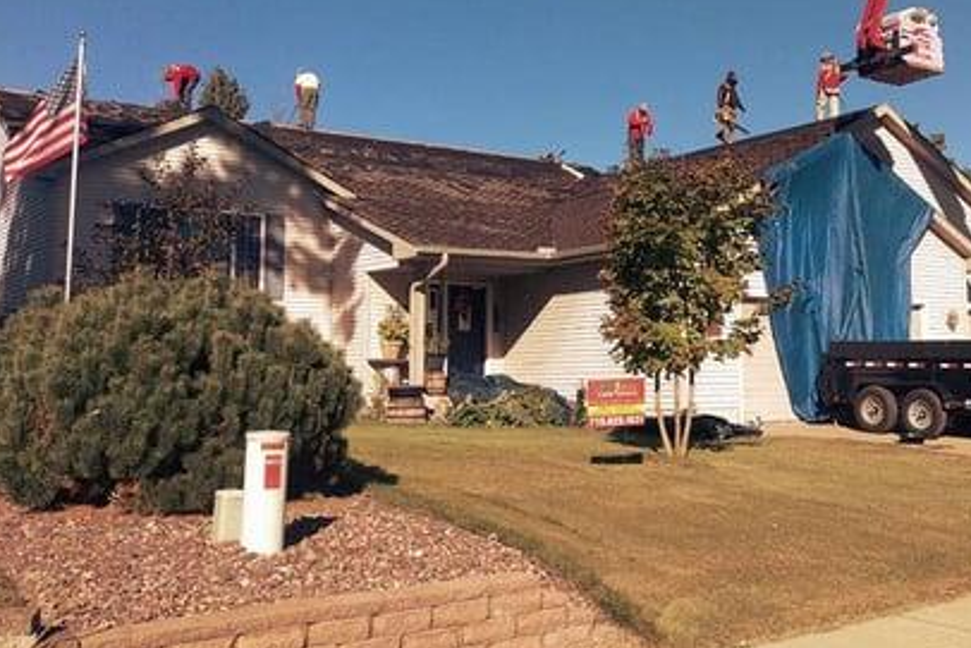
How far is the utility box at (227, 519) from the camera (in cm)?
763.3
